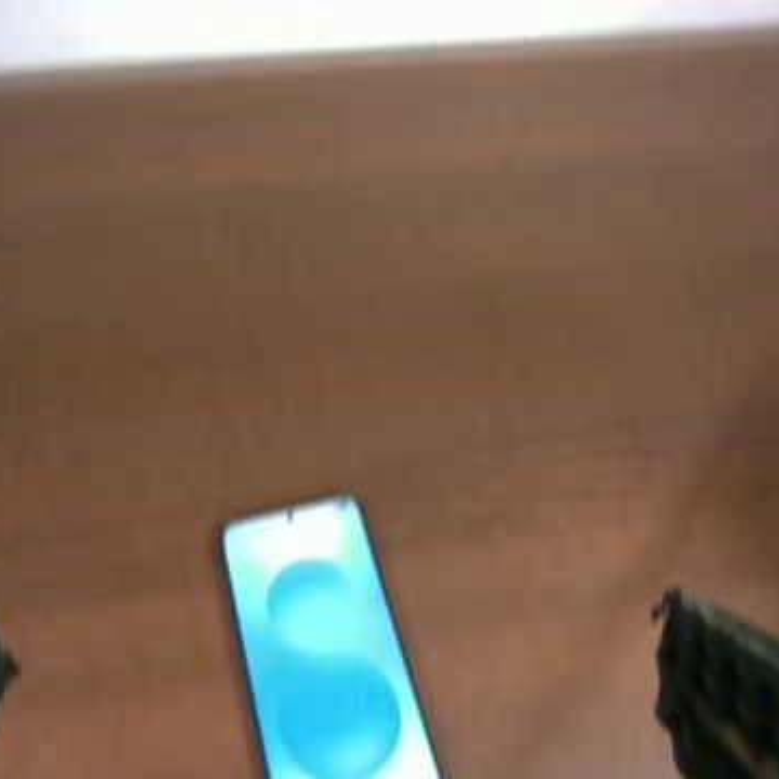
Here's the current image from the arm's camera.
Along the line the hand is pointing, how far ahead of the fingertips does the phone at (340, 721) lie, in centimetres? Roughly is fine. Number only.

15

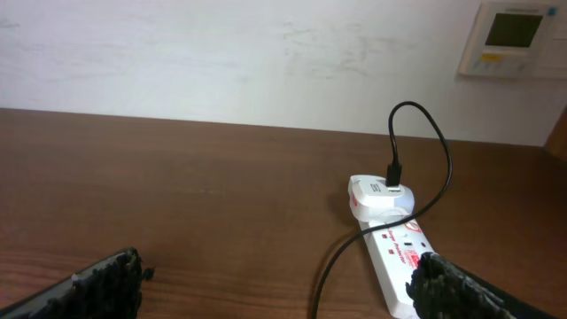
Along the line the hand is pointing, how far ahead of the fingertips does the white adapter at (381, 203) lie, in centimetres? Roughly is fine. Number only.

21

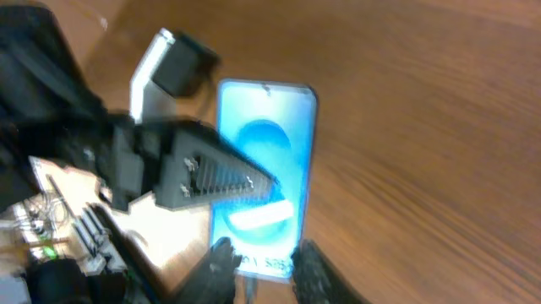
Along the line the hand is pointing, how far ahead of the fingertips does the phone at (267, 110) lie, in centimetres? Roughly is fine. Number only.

12

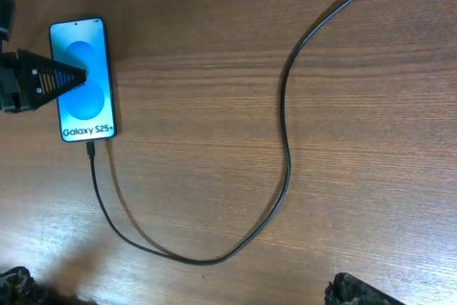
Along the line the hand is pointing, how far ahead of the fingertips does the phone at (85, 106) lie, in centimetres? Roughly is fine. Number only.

34

